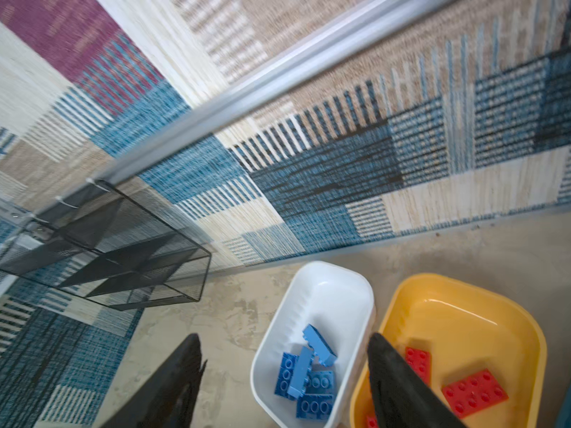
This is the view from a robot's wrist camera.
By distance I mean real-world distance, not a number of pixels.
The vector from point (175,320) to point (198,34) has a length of 0.674 meters.
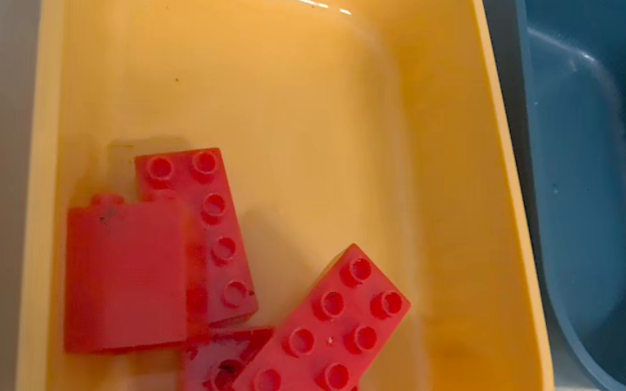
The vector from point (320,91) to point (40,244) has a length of 0.155 meters.
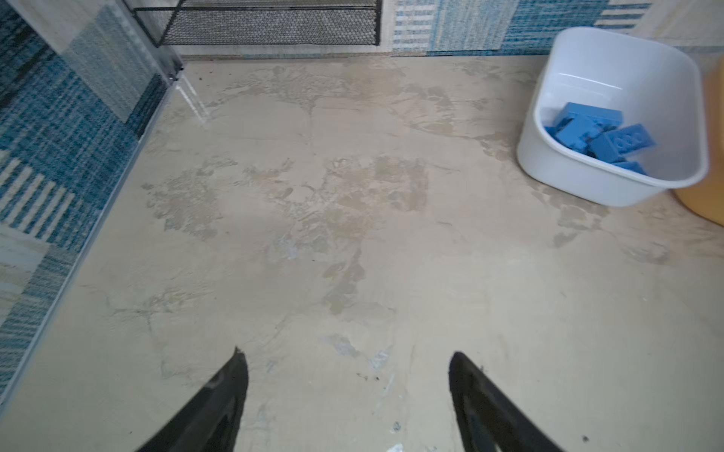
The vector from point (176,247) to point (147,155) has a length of 0.168 meters.
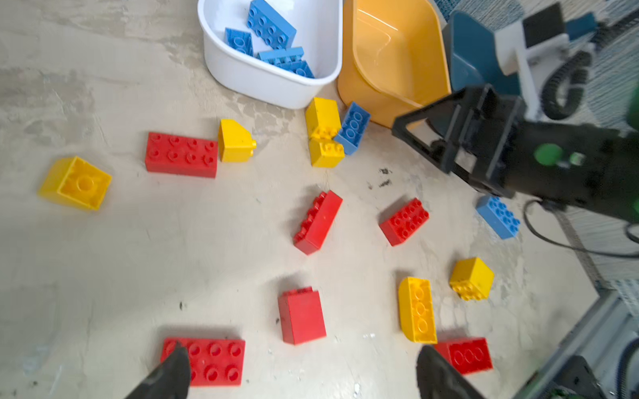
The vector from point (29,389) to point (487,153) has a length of 0.372 meters.
